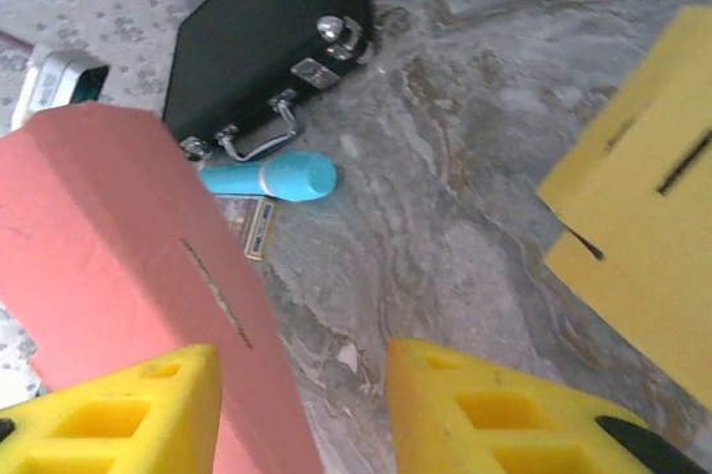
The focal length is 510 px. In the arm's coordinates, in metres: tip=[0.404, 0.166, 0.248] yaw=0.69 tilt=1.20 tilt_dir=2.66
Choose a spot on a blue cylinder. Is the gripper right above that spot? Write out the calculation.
Blue cylinder: at (270, 175)
Spot straight below the gripper: (664, 445)
Gap right in the picture ≈ -0.218 m
Gap up in the picture ≈ 0.231 m
Picture right, in the arm's axes = (cos(yaw), sin(yaw)) = (cos(0.69), sin(0.69)) = (0.771, 0.637)
Picture up, in the arm's axes = (-sin(yaw), cos(yaw)) = (-0.637, 0.771)
Move = gap right × picture right + gap up × picture up = -0.218 × (0.771, 0.637) + 0.231 × (-0.637, 0.771) = (-0.315, 0.039) m
Goal = tip + move = (0.404, 0.166) + (-0.315, 0.039) = (0.089, 0.205) m
Length of the move = √((-0.315)² + 0.039²) = 0.317 m
Lined up (within 0.02 m)? 0.317 ≥ 0.02, so no
